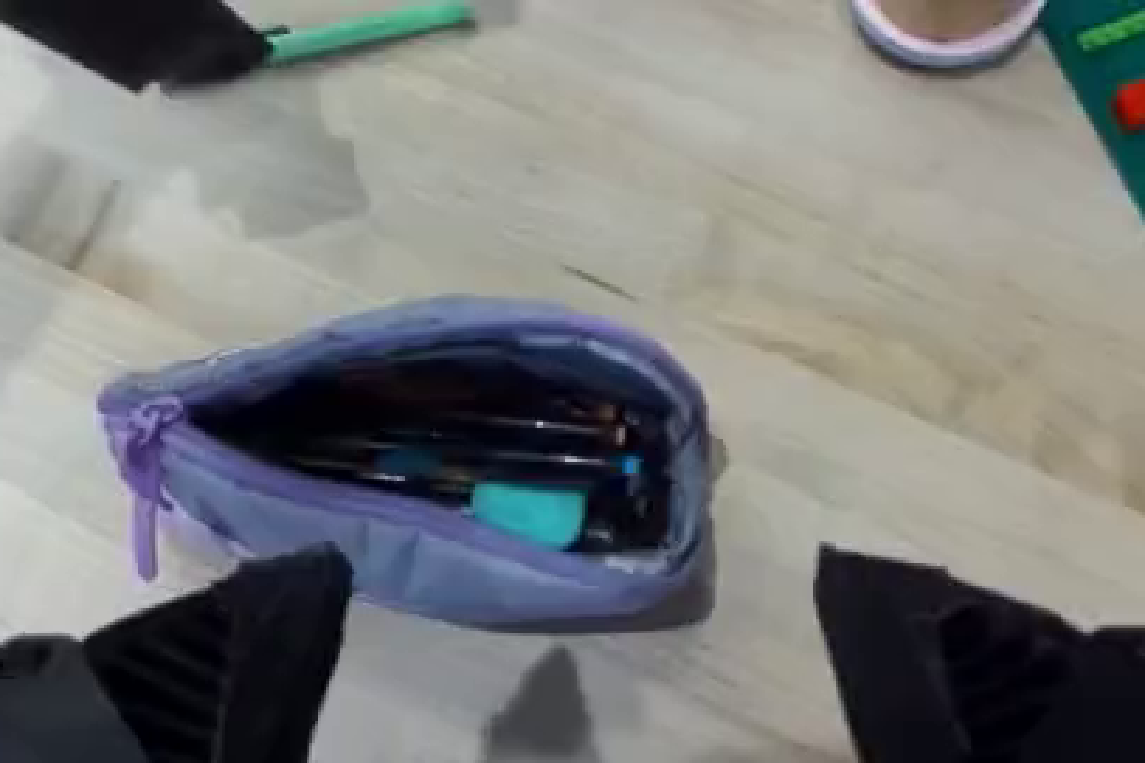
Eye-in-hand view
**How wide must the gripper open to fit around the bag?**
About 3.8 inches

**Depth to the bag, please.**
About 12.4 inches

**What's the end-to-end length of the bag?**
About 7.5 inches

